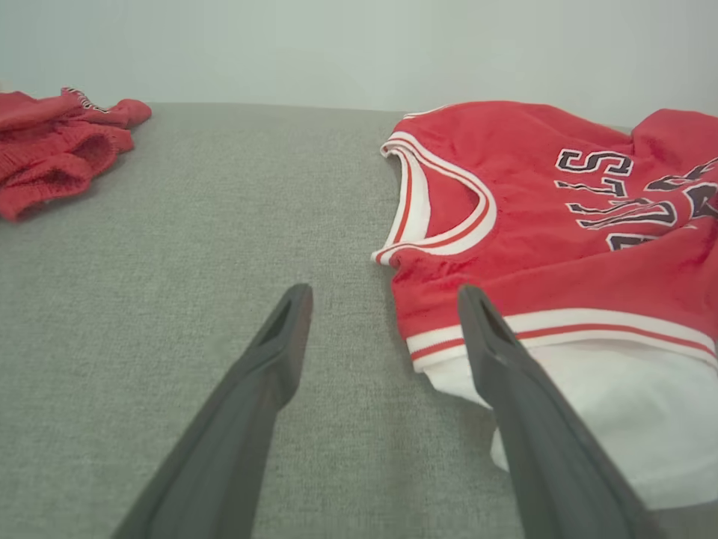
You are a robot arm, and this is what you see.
### Tell me if the surface at (x=158, y=96) is beyond 300 mm from the camera. Write 1 for yes and 0 for no.
1

### The surface at (x=390, y=475) — depth in mm?
140 mm

### So how far is the surface at (x=34, y=305) from the surface at (x=259, y=89) in mm?
509 mm

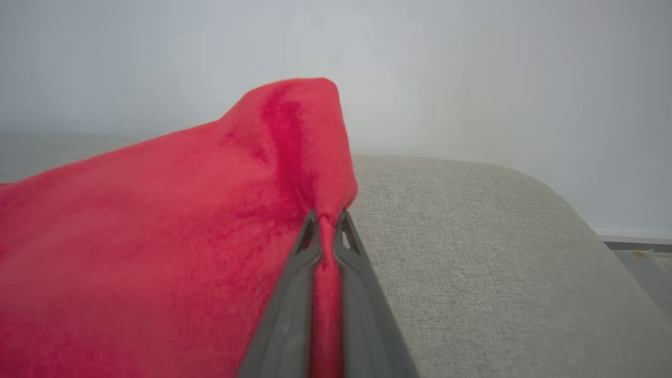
### Tell me if the surface at (x=612, y=323) is beyond 300 mm from the camera. Write 1 for yes and 0 for no.
0

### The surface at (x=368, y=103) — depth in mm?
388 mm

### So how far is the surface at (x=441, y=220) from the surface at (x=368, y=103) in mm?
247 mm

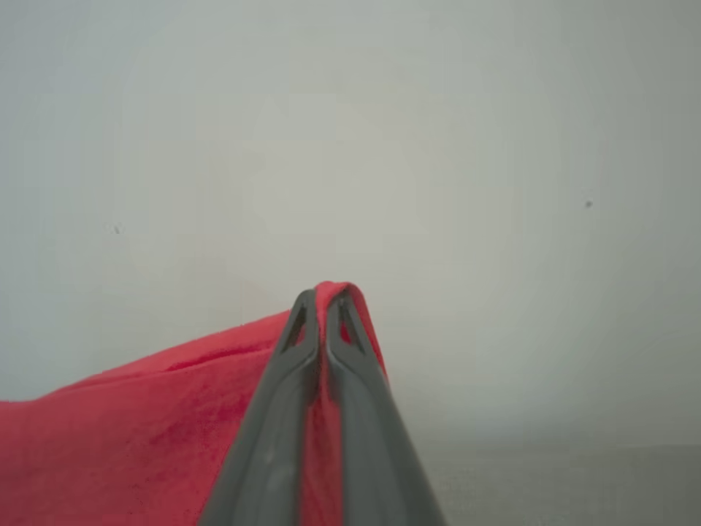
### Tell me if the surface at (x=279, y=267) is beyond 1000 mm from the camera. Write 1 for yes and 0 for no.
0

### The surface at (x=507, y=360) — depth in mm?
457 mm

### So how far is the surface at (x=440, y=154) from the surface at (x=6, y=245) in mm?
627 mm

